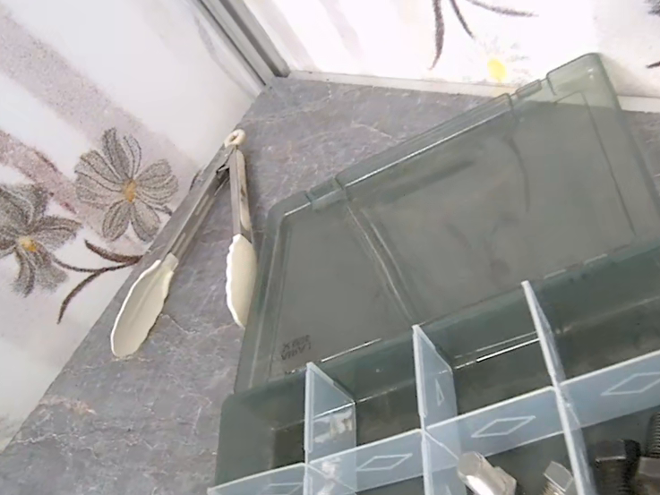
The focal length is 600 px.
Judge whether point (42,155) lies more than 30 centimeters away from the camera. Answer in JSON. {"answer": true}
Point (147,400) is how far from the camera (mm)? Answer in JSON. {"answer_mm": 543}
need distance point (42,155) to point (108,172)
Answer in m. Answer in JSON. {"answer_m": 0.063}
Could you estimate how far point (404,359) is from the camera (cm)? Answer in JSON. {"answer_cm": 36.8}
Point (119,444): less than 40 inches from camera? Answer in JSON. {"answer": true}
